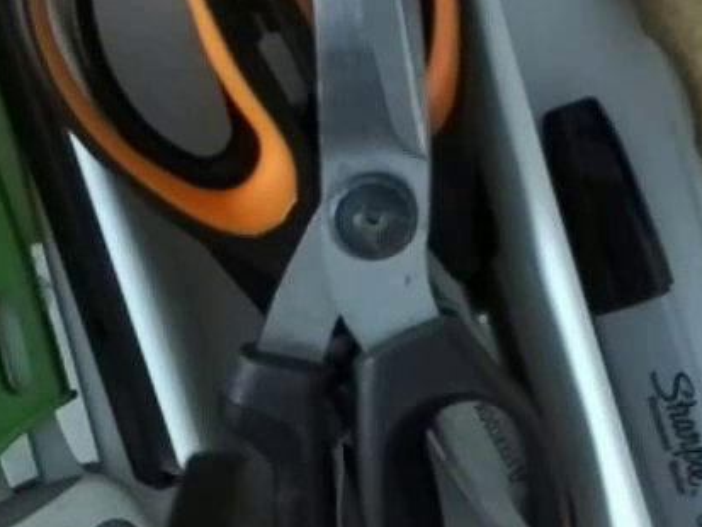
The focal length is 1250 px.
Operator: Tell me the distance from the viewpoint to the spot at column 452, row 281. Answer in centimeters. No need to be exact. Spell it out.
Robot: twenty-nine centimetres
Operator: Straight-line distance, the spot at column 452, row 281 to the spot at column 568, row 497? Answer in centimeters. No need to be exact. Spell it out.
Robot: six centimetres
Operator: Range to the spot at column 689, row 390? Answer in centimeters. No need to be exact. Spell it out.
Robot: thirty-one centimetres
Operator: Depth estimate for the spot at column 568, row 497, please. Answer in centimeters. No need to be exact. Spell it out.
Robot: thirty centimetres
